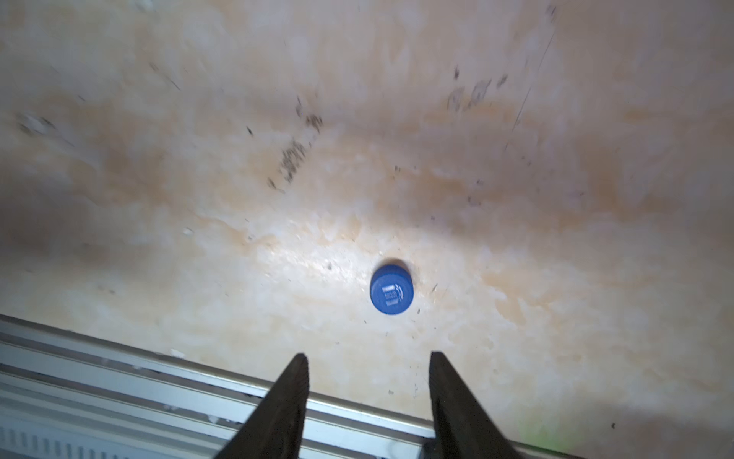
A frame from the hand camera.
How far apart, point to point, are the blue cap seen at 391,295 and the spot at 390,96?
A. 12.6 cm B. 7.8 cm
Answer: A
What's the z-distance of the spot at 390,96 from the camera?
A. 24.8 cm B. 17.1 cm
Answer: B
Who's farther from the camera here, the spot at 580,438 or the blue cap seen at 391,295?
A. the blue cap seen at 391,295 B. the spot at 580,438
Answer: B
Is the separation between the spot at 608,118 and the camera under 9 cm?
A. Yes B. No
Answer: B
What distance is the spot at 154,289 from the camera at?
A. 10.8 cm B. 20.6 cm C. 5.7 cm
Answer: B
What distance separates the spot at 580,438 from the spot at 154,289?
A. 12.5 cm B. 21.5 cm C. 7.3 cm D. 36.8 cm
Answer: D
Distance of the spot at 155,100 from the lens?
A. 17.8 cm B. 78.3 cm C. 37.3 cm
Answer: A
